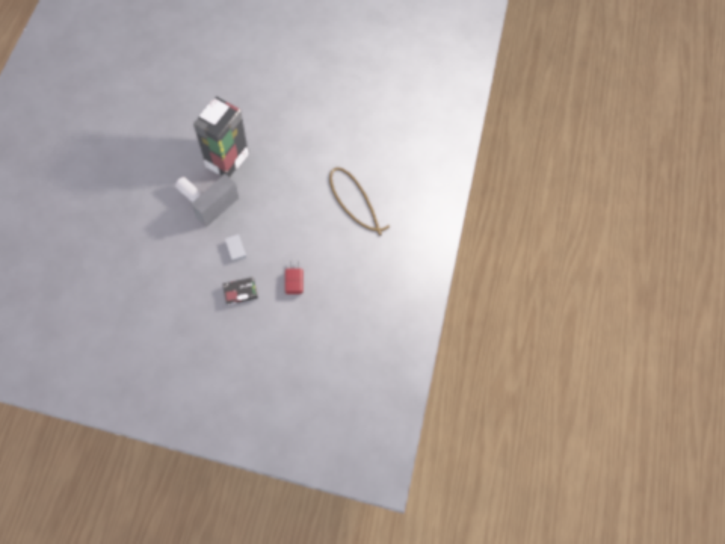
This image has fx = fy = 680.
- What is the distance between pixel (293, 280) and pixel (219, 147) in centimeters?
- 25.7 cm.
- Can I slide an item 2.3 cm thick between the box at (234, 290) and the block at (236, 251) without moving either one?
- Yes.
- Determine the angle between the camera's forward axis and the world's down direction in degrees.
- 22°.
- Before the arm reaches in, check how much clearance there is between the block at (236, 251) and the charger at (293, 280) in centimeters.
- 7.4 cm.
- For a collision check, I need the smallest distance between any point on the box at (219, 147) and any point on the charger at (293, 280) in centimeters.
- 20.3 cm.
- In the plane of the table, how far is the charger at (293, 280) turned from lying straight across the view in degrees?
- 89°.
